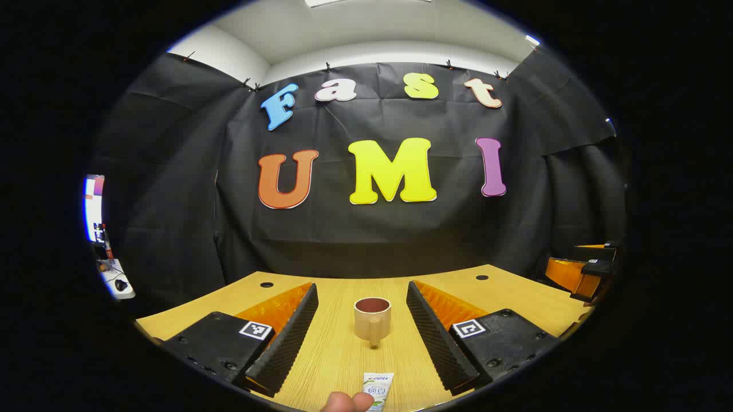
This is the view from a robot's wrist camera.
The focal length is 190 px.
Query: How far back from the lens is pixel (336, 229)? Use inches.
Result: The distance from the camera to pixel (336, 229) is 26.8 inches.
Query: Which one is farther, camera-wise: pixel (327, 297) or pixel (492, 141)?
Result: In terms of distance to the camera, between pixel (327, 297) and pixel (492, 141) the larger belongs to pixel (492, 141).
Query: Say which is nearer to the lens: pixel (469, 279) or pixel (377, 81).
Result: Looking at pixel (469, 279) and pixel (377, 81), the camera sits closer to pixel (469, 279).
